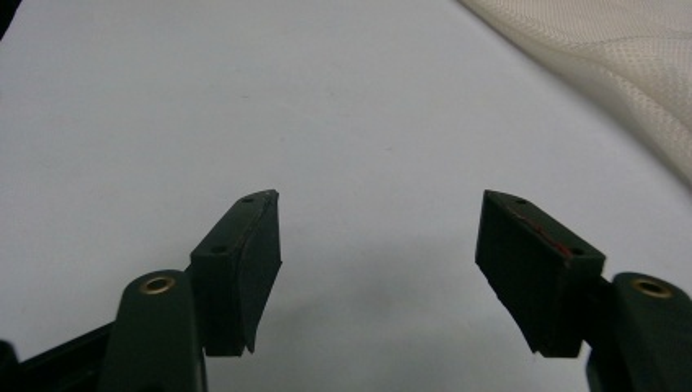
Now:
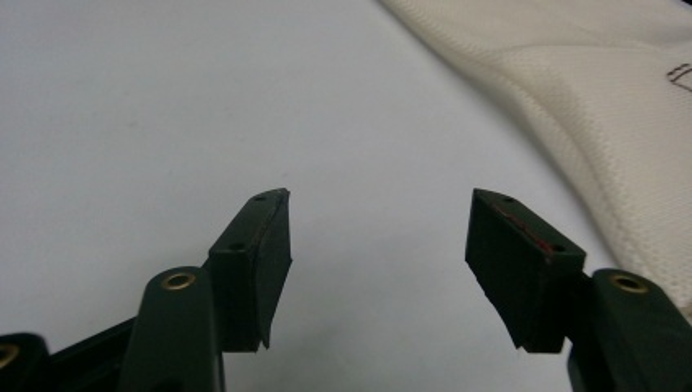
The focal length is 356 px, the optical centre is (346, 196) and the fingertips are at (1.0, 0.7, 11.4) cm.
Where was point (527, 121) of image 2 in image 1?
[632, 113]
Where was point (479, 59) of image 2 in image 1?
[573, 51]
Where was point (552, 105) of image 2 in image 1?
[663, 95]
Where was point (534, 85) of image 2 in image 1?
[641, 76]
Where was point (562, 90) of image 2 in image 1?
[675, 79]
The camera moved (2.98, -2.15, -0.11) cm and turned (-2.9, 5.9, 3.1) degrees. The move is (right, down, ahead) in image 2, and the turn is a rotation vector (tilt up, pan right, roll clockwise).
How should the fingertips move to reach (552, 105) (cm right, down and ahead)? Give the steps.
Match in image 1: (663, 95)
Lens distortion: small
With the camera's turn undone = (663, 95) rotated by (2.9, -5.9, -3.1) degrees = (601, 69)
Parallax in x = 601 − 552 = 49 px
Pixels from centre = 601 − 346 = 255 px
Depth = (focal length × move right − pixels from centre × move ahead) / parallax = (356 × 2.98 − 255 × (-0.11)) / 49 = (1060.88 − (-28.05)) / 49 = 1088.93 / 49 = 22.2 cm
Right of the camera ≈ 13.0 cm
Down from the camera ≈ -5.7 cm
Offset = (right, down, depth) − fingertips = (13.0, -5.7, 22.2) − (1.0, 0.7, 11.4) = (12.0, -6.4, 10.8) cm
Would closing now pinch that exact spot? no
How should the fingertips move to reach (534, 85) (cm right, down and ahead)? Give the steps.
Match in image 1: (641, 76)
Lens distortion: small
With the camera's turn undone = (641, 76) rotated by (2.9, -5.9, -3.1) degrees = (582, 51)
Parallax in x = 582 − 534 = 48 px
Pixels from centre = 582 − 346 = 236 px
Depth = (focal length × move right − pixels from centre × move ahead) / parallax = (356 × 2.98 − 236 × (-0.11)) / 48 = (1060.88 − (-25.96)) / 48 = 1086.84 / 48 = 22.6 cm
Right of the camera = (x − centre x) × depth / focal length = (534 − 346) × 22.6 / 356 = 11.9 cm
Down from the camera = (y − centre y) × depth / focal length = (85 − 196) × 22.6 / 356 = -7.0 cm
Offset = (right, down, depth) − fingertips = (11.9, -7.0, 22.6) − (1.0, 0.7, 11.4) = (10.9, -7.7, 11.2) cm
Would closing now pinch that exact spot? no
